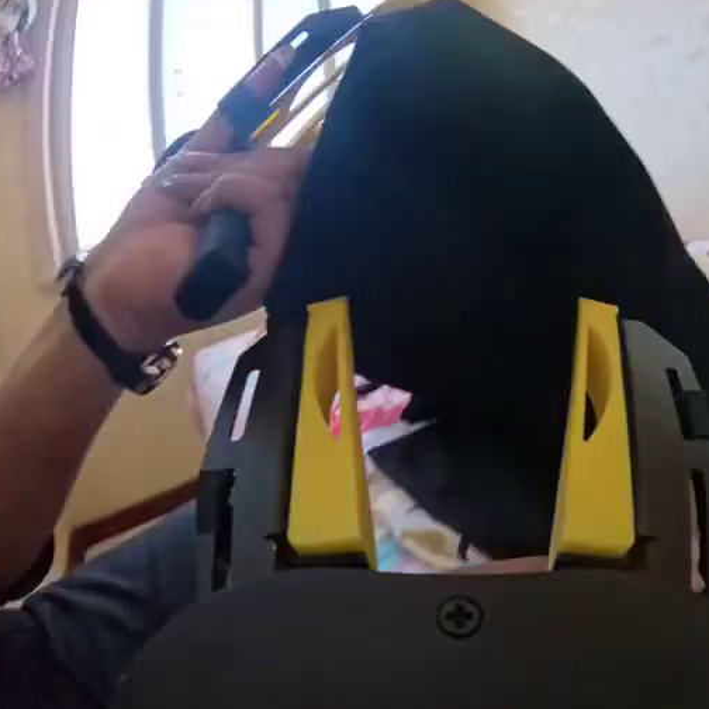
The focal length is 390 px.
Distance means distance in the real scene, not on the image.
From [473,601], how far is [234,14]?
207.9cm

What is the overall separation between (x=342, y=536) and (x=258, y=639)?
23mm

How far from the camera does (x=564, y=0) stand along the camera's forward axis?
3.783 ft

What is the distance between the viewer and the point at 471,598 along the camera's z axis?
48 mm

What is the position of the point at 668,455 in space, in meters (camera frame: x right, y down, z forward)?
(0.061, 0.022, 0.060)

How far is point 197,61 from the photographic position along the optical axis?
4.417 feet

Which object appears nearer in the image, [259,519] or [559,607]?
[559,607]

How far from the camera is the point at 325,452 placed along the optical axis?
8.0 cm

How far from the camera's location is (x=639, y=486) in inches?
2.31

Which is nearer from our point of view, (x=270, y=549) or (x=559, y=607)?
(x=559, y=607)

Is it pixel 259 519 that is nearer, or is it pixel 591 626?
pixel 591 626

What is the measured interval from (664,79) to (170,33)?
81.34 inches

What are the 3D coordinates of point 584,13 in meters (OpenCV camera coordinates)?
(0.928, -1.527, 1.110)

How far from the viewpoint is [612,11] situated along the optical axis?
3.278ft

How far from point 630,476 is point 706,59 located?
179.5 centimetres

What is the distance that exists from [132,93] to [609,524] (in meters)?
1.86

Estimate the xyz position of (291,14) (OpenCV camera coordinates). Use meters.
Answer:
(-0.409, -1.575, 1.461)

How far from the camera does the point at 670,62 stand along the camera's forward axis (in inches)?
35.84

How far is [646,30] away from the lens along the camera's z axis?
92.3 cm

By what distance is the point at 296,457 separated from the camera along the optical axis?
0.08 m
